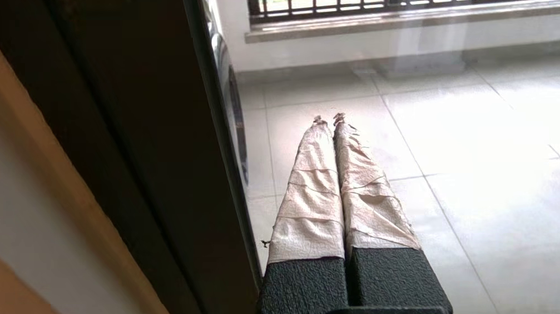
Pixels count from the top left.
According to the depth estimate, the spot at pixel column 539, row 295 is 1.24 metres from the camera.
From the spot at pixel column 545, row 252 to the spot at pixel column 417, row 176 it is 0.59 metres.
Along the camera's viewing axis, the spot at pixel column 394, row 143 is 1.88 metres out.
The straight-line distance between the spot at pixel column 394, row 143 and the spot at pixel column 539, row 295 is 0.92 metres.
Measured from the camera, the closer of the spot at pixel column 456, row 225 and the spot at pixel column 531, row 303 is the spot at pixel column 531, row 303.
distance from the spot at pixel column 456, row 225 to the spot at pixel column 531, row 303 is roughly 0.38 metres
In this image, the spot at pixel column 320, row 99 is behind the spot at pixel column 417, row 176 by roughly 0.46 metres.
